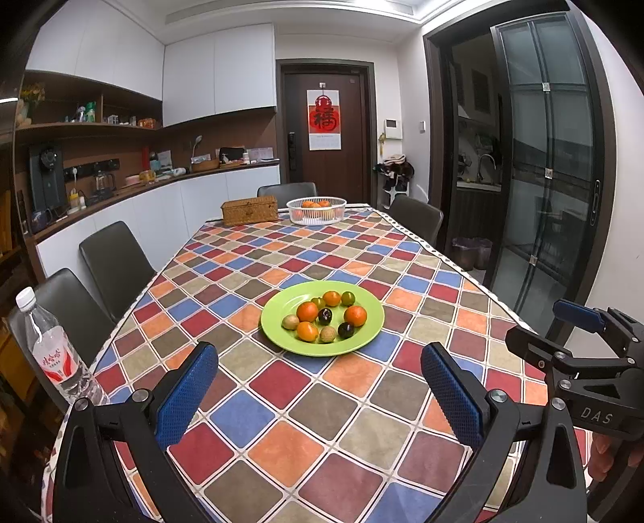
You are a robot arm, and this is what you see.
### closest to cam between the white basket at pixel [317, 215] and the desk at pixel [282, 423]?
desk

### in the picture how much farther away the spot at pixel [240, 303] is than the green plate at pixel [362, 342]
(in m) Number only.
0.141

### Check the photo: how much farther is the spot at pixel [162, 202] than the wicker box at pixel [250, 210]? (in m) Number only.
0.432

